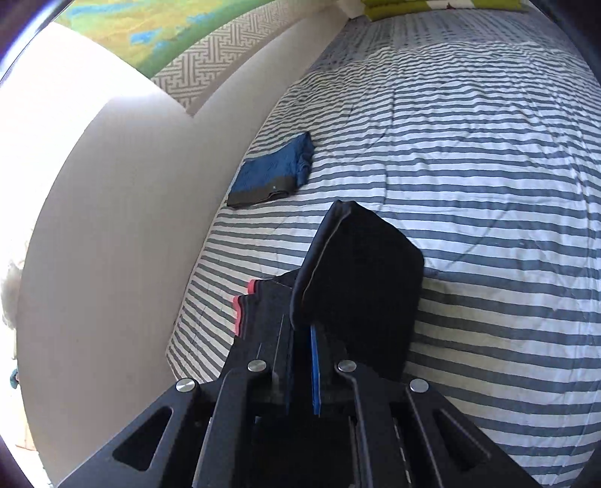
Say which is more distant from the camera: pixel 213,241 or pixel 458,345.
My answer is pixel 213,241.

What's the spatial distance between pixel 344,120 and pixel 458,345 in inches?
Estimated: 17.5 inches.

What's the camera's distance to pixel 202,266 in inches?
Roughly 21.2 inches from the viewpoint.

Pixel 202,266 from pixel 443,255, distance in inches?
Around 20.2 inches.

Tell me the distance from the camera to pixel 443,255. In inches, please.
About 8.7 inches.

